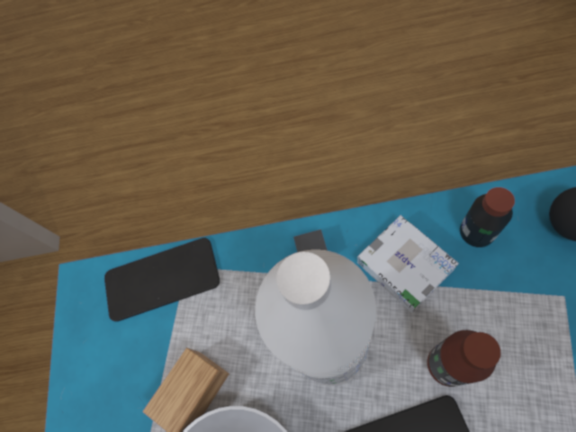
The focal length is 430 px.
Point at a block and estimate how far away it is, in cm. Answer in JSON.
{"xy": [185, 391], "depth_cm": 47.7}
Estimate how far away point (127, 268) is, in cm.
59.4
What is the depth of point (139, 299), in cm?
57.3
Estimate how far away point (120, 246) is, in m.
1.515
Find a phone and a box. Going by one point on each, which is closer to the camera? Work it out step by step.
Phone: pixel (160, 279), depth ≈ 58.1 cm
Box: pixel (406, 263), depth ≈ 52.4 cm
Comparison: 52.4 < 58.1
Closer to the camera: box
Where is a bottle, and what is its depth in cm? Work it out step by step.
Pixel: (463, 358)
Opposite edges: (458, 330), (469, 383)
Size in pixels = √((469 − 458)² + (383 − 330)²) = 54 px
Physical size ≈ 4.7 cm
Distance from the camera = focal length × physical size / size in pixels = 430 × 4.7 / 54 = 37.4 cm
